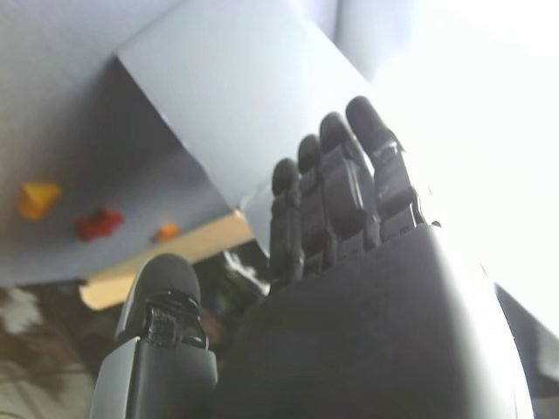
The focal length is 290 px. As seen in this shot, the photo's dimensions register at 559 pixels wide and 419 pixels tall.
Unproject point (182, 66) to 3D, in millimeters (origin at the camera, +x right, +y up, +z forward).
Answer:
(-93, 125, 228)

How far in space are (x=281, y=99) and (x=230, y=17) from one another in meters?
0.084

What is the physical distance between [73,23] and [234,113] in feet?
0.411

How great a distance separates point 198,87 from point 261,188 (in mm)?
95

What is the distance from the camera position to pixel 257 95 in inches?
8.81

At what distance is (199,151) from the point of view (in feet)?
0.720

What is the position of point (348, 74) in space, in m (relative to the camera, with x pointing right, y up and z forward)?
(0.040, 0.118, 0.228)

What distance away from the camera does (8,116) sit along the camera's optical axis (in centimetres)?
21.8

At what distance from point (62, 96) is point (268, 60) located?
17.5 centimetres

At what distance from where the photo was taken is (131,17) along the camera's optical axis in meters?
0.220

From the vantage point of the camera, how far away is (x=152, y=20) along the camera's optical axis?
232mm

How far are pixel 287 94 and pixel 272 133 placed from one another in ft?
0.112

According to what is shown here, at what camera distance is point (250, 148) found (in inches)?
8.60

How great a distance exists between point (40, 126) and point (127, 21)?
11.8 centimetres

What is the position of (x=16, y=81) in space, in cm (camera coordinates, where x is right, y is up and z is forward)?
(-20.6, 10.3, 20.2)

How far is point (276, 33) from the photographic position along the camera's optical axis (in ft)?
0.757

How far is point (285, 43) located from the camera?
23.0cm

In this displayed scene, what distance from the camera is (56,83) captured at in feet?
0.731
